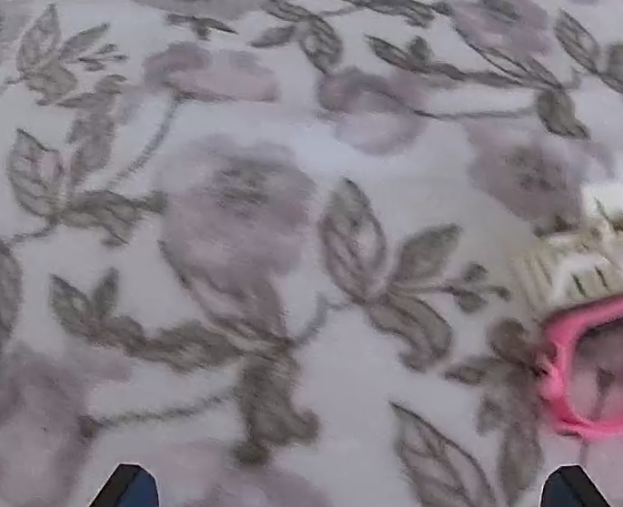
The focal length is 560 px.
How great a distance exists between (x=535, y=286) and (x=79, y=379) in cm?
17.8

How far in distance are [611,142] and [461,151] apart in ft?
0.286

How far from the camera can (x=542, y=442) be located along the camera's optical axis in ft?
0.595

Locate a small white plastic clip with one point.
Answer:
(586,252)

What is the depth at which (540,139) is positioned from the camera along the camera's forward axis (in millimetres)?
235

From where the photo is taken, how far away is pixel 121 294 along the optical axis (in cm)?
20.6

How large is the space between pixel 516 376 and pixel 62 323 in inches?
6.84

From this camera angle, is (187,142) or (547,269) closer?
(547,269)

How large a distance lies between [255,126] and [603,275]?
15.5cm

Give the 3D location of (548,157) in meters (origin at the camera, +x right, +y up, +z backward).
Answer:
(0.105, 0.045, -0.232)

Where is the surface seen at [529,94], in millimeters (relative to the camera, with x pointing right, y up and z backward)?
(106, 81, -255)

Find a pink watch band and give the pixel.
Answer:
(612,370)

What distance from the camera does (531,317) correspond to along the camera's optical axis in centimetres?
20.4

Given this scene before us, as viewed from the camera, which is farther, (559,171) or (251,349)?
(559,171)

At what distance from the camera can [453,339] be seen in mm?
200

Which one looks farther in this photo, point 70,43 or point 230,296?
point 70,43

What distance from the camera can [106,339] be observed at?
19.8 cm

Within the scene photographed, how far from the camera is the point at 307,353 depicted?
0.197 metres

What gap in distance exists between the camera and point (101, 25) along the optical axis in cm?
27.9
